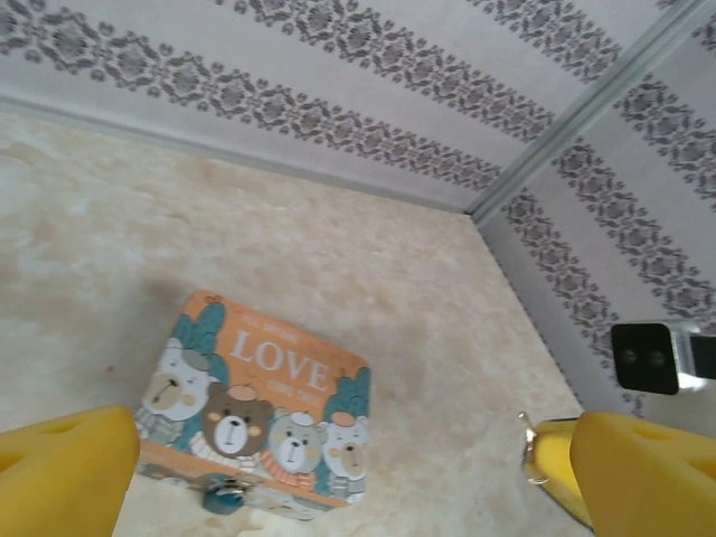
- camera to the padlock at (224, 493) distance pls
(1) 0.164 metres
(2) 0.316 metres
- 2
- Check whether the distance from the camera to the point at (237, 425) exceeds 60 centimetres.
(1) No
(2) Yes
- 1
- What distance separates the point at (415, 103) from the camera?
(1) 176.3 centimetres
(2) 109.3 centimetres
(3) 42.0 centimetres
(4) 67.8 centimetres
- 4
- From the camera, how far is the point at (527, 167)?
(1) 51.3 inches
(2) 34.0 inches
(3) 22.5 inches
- 2
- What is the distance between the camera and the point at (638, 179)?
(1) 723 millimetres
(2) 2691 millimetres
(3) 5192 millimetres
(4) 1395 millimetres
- 1
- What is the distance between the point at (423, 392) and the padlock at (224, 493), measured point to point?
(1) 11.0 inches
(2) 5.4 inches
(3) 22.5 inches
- 1
